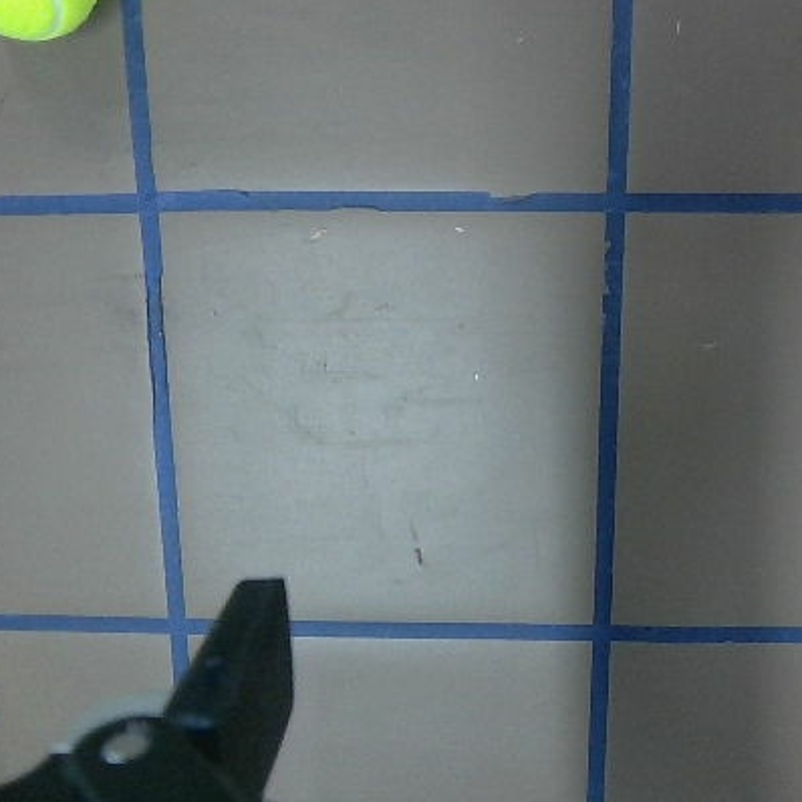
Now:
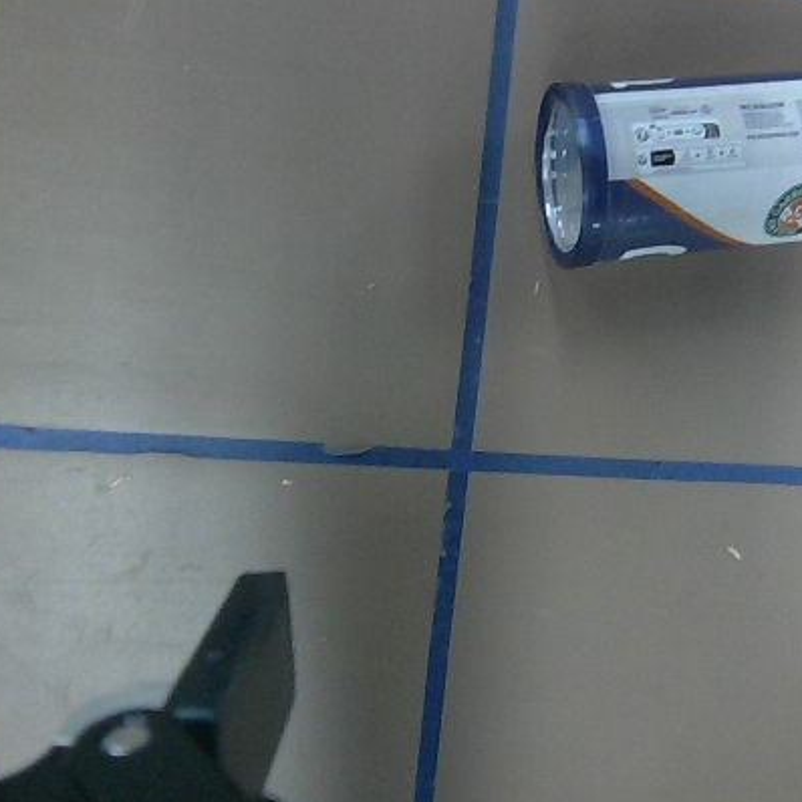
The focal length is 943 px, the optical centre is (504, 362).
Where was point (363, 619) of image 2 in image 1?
[537, 354]
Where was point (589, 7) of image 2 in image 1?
out of view
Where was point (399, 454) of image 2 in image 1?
[559, 198]
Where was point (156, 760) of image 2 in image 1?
on the gripper
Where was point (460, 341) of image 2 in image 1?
[608, 85]
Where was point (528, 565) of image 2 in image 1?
[688, 301]
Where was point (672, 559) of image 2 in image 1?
out of view
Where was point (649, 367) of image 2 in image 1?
[801, 97]
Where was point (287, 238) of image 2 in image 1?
[441, 0]
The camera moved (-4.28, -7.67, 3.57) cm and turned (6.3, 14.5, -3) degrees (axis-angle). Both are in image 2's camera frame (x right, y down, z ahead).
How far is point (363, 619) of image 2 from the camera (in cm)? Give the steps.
In image 1: (537, 354)
Lens distortion: small
Corrected for the turn = (537, 354) rotated by (-6.3, -14.5, 3) degrees = (292, 455)
Parallax in y = 455 - 619 = -164 px
Pixels from centre = 455 - 362 = 93 px
Depth = (focal length * move down - pixels from centre * move ahead) / parallax = (943 * (-7.67) - 93 * 3.57) / (-164) = (-7232.81 - 332.01) / (-164) = -7564.82 / (-164) = 46.1 cm
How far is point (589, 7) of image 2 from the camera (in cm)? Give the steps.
In image 1: out of view, so can't triangulate
Estimated depth ~ 43.8 cm
